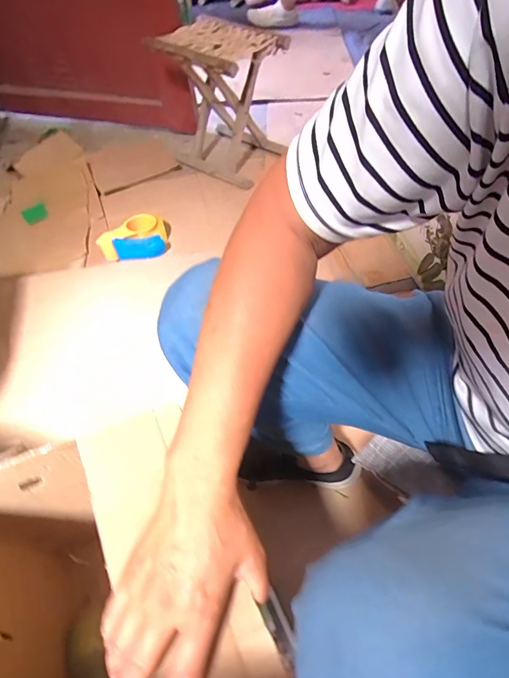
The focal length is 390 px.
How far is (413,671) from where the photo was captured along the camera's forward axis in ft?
0.523

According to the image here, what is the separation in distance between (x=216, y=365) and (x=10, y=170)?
137.9 cm

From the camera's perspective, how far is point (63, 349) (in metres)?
0.982

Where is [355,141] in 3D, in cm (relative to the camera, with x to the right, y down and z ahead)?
(6.4, -12.1, 24.3)

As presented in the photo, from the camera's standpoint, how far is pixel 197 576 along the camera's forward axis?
0.839 ft

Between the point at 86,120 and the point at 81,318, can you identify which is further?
the point at 86,120

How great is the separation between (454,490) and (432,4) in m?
0.455

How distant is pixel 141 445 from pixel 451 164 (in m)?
0.345

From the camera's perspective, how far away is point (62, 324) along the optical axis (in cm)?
101.8

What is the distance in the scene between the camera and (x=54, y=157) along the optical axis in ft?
4.469

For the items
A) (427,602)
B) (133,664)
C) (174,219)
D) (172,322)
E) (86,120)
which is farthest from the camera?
(86,120)

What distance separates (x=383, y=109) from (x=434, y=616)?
0.264 metres

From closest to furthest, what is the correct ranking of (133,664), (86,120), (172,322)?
(133,664), (172,322), (86,120)

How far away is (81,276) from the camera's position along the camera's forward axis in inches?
42.75

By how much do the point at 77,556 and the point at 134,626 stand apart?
0.321 metres

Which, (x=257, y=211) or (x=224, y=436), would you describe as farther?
(x=257, y=211)

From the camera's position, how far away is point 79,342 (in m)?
1.015

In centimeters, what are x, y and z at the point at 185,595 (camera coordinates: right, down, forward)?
(-4.4, 16.7, 25.1)

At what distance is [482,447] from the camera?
13.55 inches

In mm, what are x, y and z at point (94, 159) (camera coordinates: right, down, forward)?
(-503, -575, 1368)

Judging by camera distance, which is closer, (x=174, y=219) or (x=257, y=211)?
(x=257, y=211)

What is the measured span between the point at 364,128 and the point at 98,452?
339 millimetres

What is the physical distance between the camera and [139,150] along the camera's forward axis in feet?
4.530
